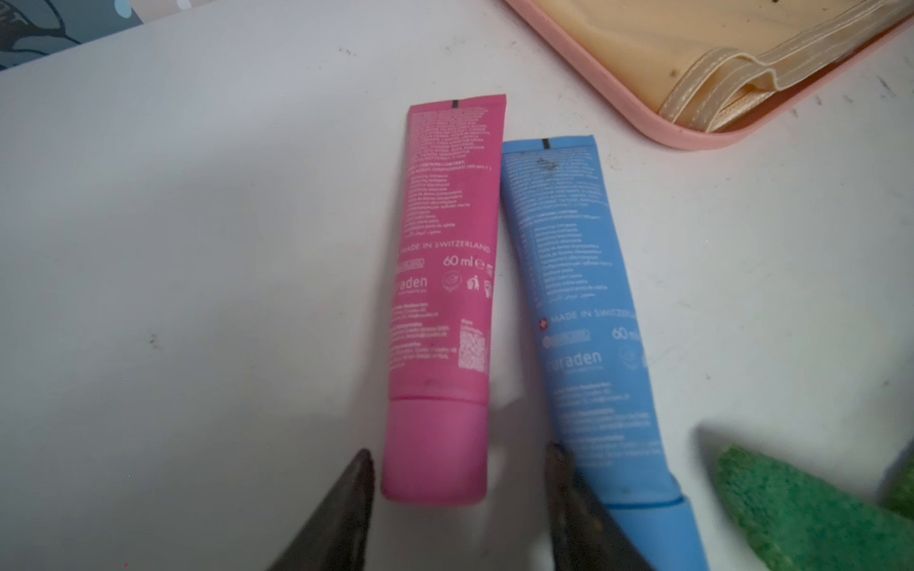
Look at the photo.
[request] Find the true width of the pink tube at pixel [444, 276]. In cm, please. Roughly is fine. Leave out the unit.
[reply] 3
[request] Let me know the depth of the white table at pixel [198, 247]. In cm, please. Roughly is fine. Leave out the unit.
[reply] 13
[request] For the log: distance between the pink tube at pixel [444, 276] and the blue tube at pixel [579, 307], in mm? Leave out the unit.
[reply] 43
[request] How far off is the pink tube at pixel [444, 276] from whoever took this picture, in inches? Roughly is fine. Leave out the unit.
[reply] 4
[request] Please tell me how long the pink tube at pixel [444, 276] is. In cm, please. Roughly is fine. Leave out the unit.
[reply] 15
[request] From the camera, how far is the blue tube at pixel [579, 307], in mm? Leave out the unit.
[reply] 99
